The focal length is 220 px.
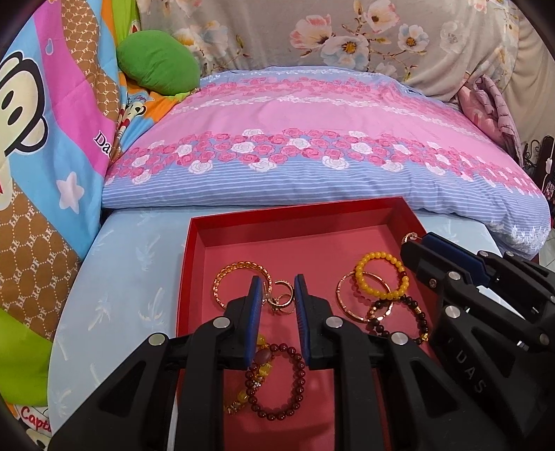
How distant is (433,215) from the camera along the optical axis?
265 mm

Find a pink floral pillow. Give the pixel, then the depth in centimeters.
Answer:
(294, 120), 39.5 centimeters

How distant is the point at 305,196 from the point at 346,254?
8.6 centimetres

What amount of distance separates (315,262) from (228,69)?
0.949 metres

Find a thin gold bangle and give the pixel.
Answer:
[338,291]

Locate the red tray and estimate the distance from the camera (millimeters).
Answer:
(294, 222), 230 millimeters

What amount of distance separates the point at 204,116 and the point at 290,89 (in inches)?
11.74

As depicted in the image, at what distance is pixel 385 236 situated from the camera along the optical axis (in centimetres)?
24.3

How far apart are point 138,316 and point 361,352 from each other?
0.740 ft

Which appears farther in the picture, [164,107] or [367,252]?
[164,107]

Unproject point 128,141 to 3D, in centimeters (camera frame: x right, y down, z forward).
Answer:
(-32.4, -18.3, 36.2)

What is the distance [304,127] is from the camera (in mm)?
374

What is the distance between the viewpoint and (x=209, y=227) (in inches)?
8.57

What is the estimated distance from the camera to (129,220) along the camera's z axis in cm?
28.1

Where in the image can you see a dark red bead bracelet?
[300, 375]

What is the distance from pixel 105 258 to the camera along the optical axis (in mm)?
232

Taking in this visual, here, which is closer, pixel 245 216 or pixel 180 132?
pixel 245 216

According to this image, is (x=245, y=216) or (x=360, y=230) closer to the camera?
(x=245, y=216)

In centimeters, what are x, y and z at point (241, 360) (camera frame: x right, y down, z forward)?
(-1.2, 4.5, 6.1)

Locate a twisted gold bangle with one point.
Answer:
[238, 267]

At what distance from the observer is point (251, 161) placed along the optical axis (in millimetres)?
296

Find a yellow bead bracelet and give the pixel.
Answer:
(378, 256)

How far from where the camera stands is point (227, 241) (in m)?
0.236
